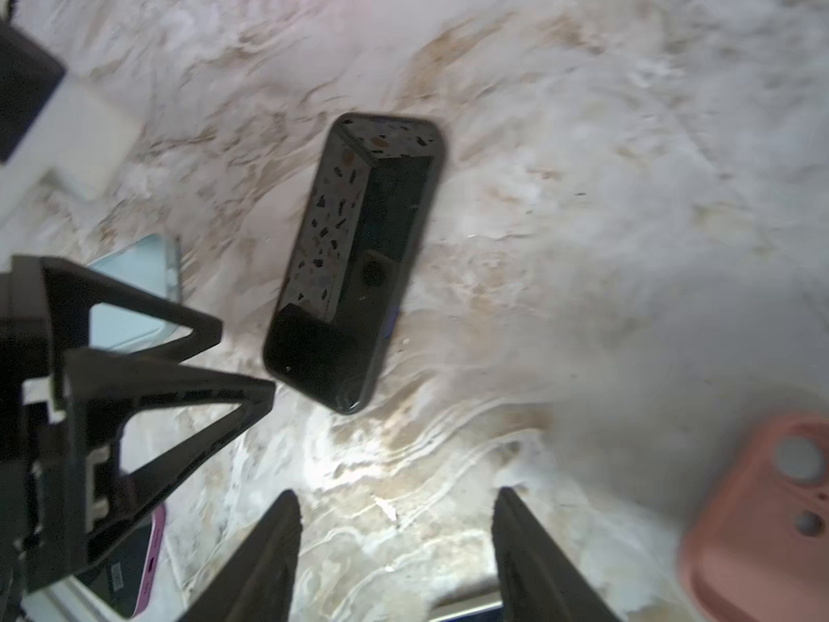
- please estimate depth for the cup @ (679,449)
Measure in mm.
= No cup visible
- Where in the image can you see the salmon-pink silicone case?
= (789,527)
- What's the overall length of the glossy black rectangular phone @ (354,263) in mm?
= 152
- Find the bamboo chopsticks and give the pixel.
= No bamboo chopsticks visible
